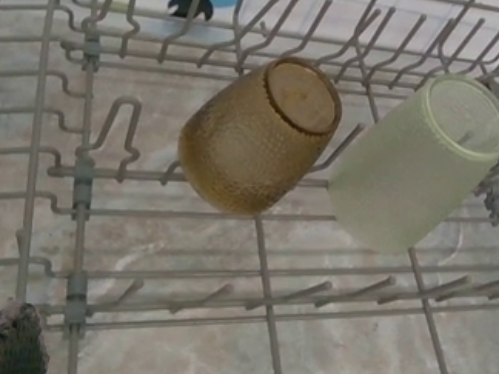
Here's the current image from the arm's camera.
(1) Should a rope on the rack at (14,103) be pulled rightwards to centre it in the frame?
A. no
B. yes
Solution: B.
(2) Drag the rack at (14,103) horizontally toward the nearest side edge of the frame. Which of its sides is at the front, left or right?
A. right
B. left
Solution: B.
